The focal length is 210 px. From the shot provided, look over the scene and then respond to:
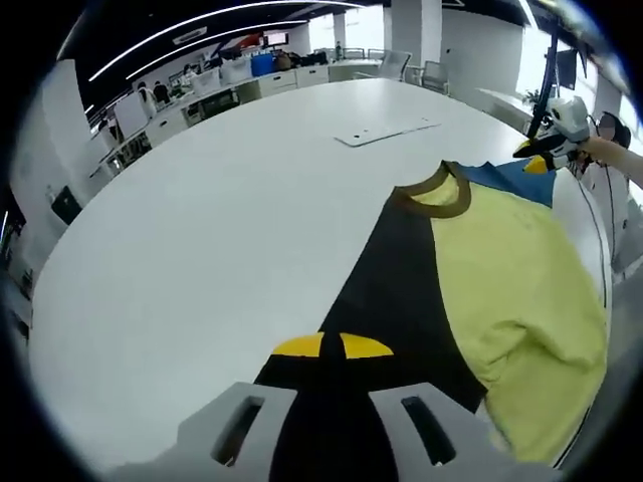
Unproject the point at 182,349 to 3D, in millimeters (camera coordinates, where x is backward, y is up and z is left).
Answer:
(-137, -96, 133)

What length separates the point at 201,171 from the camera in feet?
1.058

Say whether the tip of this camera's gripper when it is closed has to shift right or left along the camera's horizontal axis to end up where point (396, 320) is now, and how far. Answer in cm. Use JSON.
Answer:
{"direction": "right", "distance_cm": 5.2}

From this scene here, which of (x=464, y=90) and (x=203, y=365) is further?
(x=464, y=90)

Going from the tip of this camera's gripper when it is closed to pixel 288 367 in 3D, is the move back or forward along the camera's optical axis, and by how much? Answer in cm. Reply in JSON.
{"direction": "back", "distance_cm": 4.9}

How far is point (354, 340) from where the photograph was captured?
9.2 centimetres

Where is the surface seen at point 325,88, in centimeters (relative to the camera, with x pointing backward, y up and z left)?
(-67.4, 60.6, 2.3)

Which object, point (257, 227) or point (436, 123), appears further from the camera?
point (436, 123)

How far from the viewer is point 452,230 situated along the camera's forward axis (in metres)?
0.199

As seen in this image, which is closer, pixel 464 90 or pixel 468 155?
pixel 468 155

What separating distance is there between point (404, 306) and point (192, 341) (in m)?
0.183

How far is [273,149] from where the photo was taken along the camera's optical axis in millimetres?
338

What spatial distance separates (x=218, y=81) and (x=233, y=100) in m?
1.074

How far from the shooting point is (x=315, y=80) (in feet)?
5.898

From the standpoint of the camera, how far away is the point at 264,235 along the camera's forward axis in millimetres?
213

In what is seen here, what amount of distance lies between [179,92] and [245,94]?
2.808 m

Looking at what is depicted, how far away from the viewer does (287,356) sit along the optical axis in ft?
0.270

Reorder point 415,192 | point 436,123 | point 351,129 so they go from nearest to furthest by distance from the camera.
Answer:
1. point 415,192
2. point 351,129
3. point 436,123

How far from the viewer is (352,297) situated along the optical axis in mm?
160

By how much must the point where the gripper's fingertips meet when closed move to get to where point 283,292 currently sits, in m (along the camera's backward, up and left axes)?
(-0.049, 0.009, 0.037)

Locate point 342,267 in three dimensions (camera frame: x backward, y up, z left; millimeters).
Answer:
(-185, -21, -10)

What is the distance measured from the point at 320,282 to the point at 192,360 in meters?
0.137

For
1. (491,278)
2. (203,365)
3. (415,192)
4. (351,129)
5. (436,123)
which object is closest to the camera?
(203,365)

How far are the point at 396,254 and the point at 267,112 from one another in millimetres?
547

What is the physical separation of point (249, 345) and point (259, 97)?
7.563ft

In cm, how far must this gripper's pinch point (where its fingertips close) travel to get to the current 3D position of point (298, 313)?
4.3

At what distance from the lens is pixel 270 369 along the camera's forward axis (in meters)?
0.073
